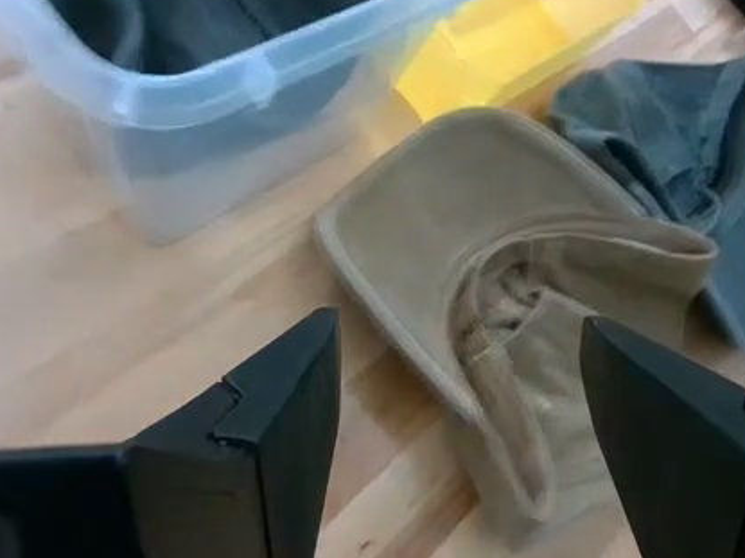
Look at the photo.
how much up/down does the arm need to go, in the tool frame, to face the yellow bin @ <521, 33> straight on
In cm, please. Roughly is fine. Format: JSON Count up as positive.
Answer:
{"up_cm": 6}
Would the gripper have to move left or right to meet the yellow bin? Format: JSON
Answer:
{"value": "right"}
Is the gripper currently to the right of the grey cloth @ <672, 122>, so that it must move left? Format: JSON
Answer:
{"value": false}
